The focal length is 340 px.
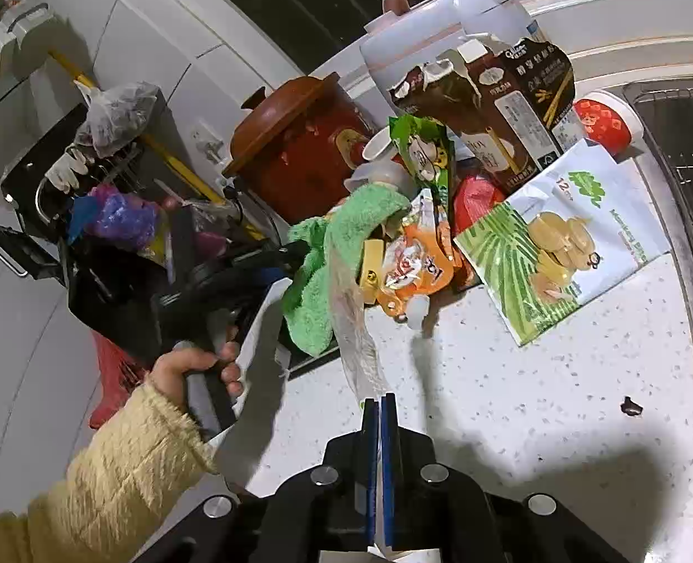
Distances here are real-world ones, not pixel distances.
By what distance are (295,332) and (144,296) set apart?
0.48 m

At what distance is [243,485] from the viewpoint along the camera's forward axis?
11.58 inches

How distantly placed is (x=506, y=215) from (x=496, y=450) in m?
0.16

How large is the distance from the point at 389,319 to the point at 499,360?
0.12 metres

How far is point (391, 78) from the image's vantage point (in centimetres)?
31.0

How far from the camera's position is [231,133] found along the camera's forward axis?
2.289ft

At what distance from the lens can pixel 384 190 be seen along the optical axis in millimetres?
334

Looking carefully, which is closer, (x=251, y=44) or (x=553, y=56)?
(x=553, y=56)

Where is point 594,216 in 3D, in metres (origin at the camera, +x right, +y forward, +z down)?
(0.160, 0.179, -0.049)

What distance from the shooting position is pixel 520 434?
0.16m

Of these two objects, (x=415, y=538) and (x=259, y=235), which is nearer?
(x=415, y=538)

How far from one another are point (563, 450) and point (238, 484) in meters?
0.31

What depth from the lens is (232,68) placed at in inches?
24.53

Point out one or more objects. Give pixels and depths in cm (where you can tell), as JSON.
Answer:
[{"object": "small dark scrap", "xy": [630, 406], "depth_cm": 12.5}, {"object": "green packet", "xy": [425, 152], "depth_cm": 28.3}, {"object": "brown carton", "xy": [488, 105], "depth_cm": 18.6}, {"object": "thin clear plastic bag", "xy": [352, 316]}, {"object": "orange snack wrapper", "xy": [415, 267], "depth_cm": 27.7}, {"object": "green-and-white pouch", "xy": [561, 233], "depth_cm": 19.5}]

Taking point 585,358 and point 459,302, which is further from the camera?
point 459,302

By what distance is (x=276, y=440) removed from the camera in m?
0.30

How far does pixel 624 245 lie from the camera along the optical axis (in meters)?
0.17

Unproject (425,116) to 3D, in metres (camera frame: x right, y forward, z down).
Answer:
(0.057, 0.239, -0.130)
